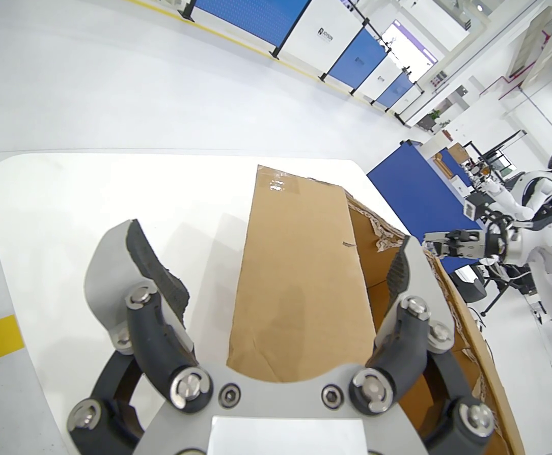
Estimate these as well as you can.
lens-to-pixel (108, 13) distance: 161 cm
greater camera distance (pixel (354, 92), pixel (26, 281)): pixel (354, 92)
distance from camera to pixel (275, 247): 23 cm
pixel (26, 281)–pixel (225, 203) distance: 26 cm
